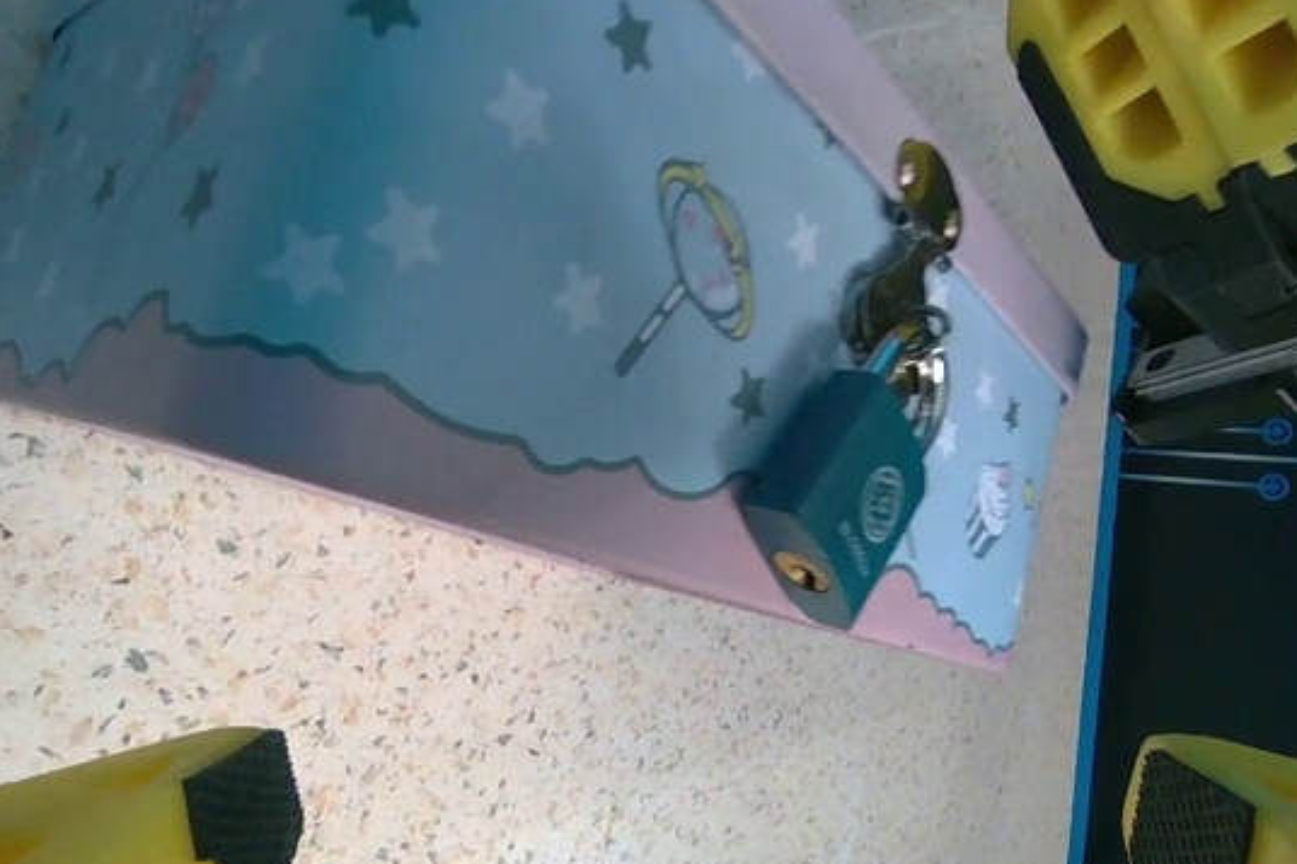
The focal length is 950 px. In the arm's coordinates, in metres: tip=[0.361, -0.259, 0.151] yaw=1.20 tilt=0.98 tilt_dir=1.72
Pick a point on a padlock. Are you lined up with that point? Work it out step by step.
Padlock: pixel (843, 490)
Going straight down, the gripper lands at: (139, 593)
Offset right in the picture: about 0.032 m
Offset up in the picture: about 0.025 m
Picture right, in the arm's axes = (cos(yaw), sin(yaw)) = (cos(1.20), sin(1.20)) = (0.362, 0.932)
Picture up, in the arm's axes = (-sin(yaw), cos(yaw)) = (-0.932, 0.362)
Move = offset right * picture right + offset up * picture up = 0.032 * (0.362, 0.932) + 0.025 * (-0.932, 0.362) = (-0.012, 0.039) m
New position = tip + move = (0.361, -0.259) + (-0.012, 0.039) = (0.349, -0.220) m
Length of the move = sqrt((-0.012)^2 + 0.039^2) = 0.041 m
Lined up (within 0.02 m)? 0.041 >= 0.02, so no
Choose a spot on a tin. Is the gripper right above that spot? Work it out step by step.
Tin: pixel (402, 194)
Going straight down, the gripper lands at: (139, 593)
Offset right in the picture: about -0.025 m (measured parallel to the ground, though from here the point appears right of the landing spot)
Offset up in the picture: about 0.055 m
Picture right, in the arm's axes = (cos(yaw), sin(yaw)) = (cos(1.20), sin(1.20)) = (0.362, 0.932)
Picture up, in the arm's axes = (-sin(yaw), cos(yaw)) = (-0.932, 0.362)
Move = offset right * picture right + offset up * picture up = -0.025 * (0.362, 0.932) + 0.055 * (-0.932, 0.362) = (-0.060, -0.003) m
New position = tip + move = (0.361, -0.259) + (-0.060, -0.003) = (0.301, -0.262) m
Length of the move = sqrt((-0.060)^2 + (-0.003)^2) = 0.060 m
Lined up (within 0.02 m)? 0.060 >= 0.02, so no
